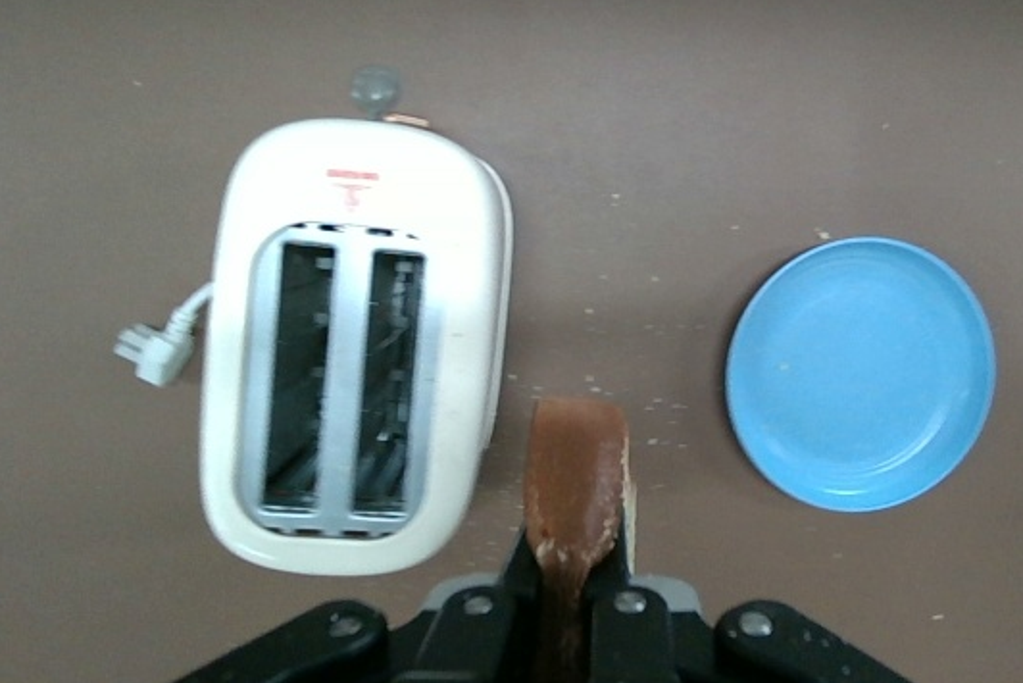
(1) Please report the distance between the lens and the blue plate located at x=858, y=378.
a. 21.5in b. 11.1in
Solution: a.
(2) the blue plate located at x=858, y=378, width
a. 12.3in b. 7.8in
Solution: b.
